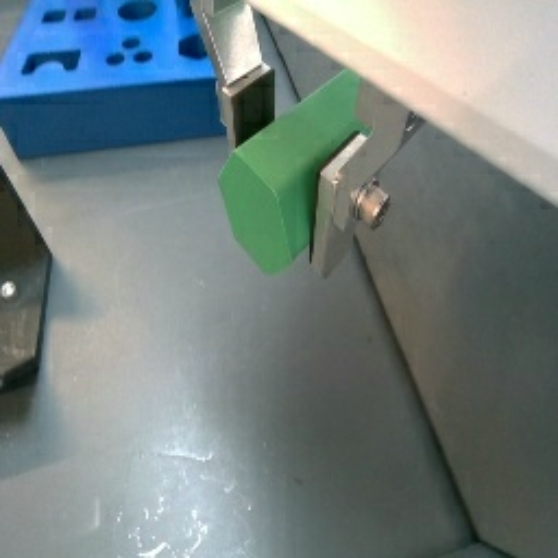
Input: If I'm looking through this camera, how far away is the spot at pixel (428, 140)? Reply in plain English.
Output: The estimated depth of the spot at pixel (428, 140) from the camera is 25.0 centimeters.
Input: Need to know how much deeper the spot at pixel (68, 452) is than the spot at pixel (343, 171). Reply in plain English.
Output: Subtracting the depth of the spot at pixel (343, 171) from that of the spot at pixel (68, 452) gives 10.4 centimeters.
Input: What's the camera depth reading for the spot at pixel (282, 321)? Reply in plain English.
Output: From the lens, the spot at pixel (282, 321) is about 25.5 centimeters away.
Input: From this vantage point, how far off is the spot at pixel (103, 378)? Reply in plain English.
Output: The distance from the camera to the spot at pixel (103, 378) is 23.2 centimeters.
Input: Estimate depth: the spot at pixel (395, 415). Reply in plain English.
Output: In camera coordinates, the spot at pixel (395, 415) has a depth of 22.4 centimeters.
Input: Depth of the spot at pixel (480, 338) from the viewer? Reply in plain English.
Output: The spot at pixel (480, 338) appears at a camera distance of 20.1 centimeters.
